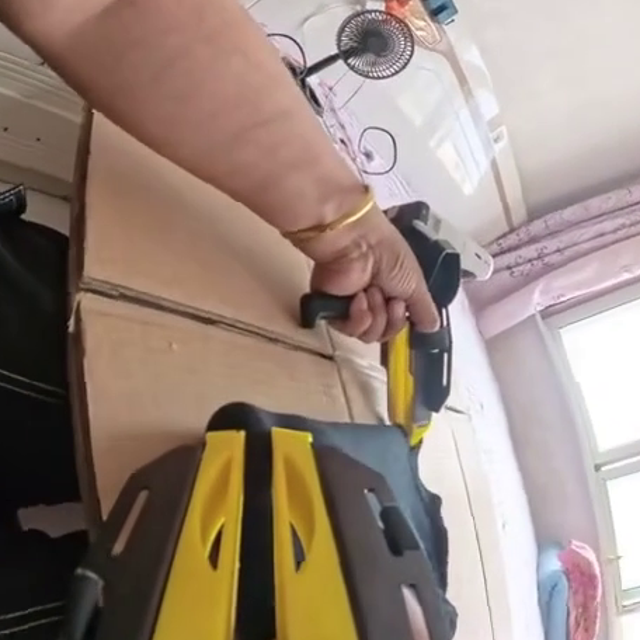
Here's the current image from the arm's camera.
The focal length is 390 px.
| pixel (542, 242) camera depth (m) | 3.07 |
| closer one (pixel (566, 500), pixel (605, 338)) | pixel (566, 500) |
| depth reading for pixel (563, 180) (m) | 2.91 |
